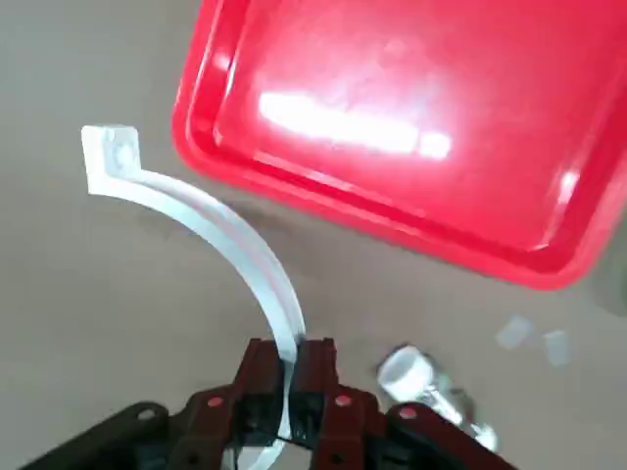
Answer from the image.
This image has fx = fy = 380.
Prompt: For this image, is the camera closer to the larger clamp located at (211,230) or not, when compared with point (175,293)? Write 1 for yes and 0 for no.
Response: 1

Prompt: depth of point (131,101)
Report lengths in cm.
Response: 29.5 cm.

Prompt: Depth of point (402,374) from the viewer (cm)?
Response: 29.3 cm.

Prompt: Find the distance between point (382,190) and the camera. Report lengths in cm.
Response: 30.3 cm.

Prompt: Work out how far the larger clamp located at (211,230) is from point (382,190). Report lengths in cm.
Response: 19.7 cm.

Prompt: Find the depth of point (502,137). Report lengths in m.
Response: 0.294 m.

